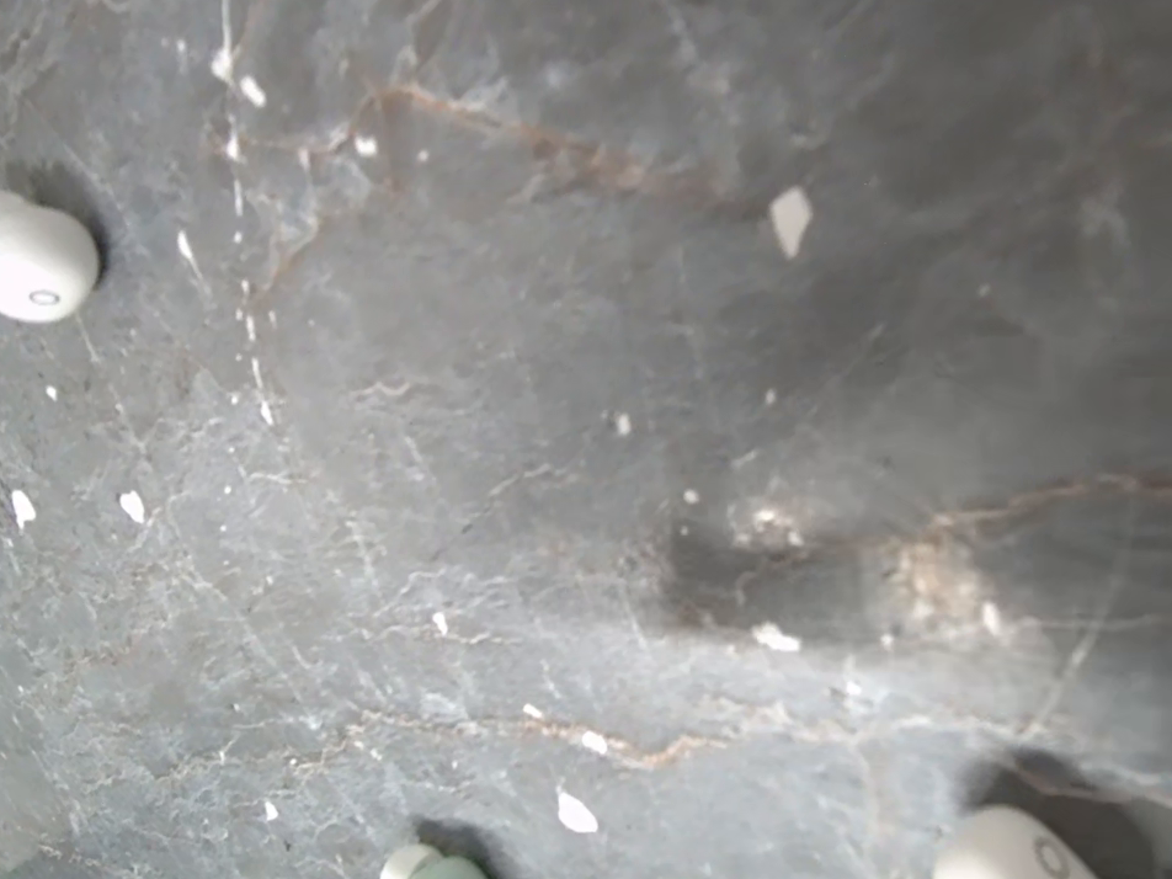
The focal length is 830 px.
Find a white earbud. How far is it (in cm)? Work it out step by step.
Location: (31, 246)
Edges: (2, 314), (42, 206)
Span in the image = √((42 - 2)² + (314 - 206)²) = 115 px
Actual span ≈ 1.9 cm
Distance from the camera = focal length · actual span / span in the image = 830 · 1.9 / 115 = 13.7 cm
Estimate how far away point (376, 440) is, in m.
0.127
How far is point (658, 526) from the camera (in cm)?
10.7
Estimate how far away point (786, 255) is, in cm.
8.6
